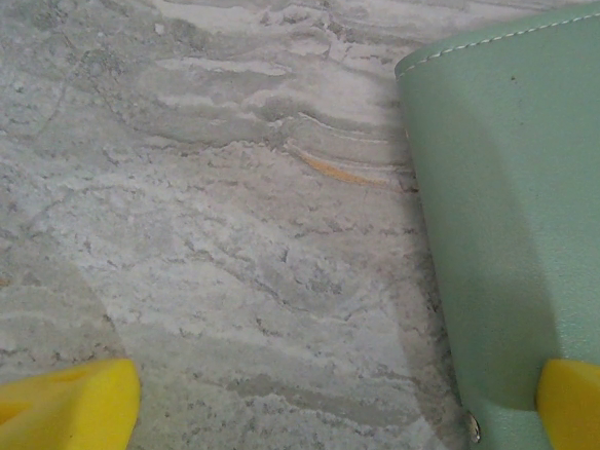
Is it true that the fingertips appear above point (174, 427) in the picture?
yes
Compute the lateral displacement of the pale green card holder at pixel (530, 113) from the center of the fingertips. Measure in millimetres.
right: 42 millimetres
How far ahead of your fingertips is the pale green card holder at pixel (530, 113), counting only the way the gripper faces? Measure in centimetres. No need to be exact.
approximately 2 centimetres
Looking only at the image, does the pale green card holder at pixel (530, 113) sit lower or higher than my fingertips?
higher
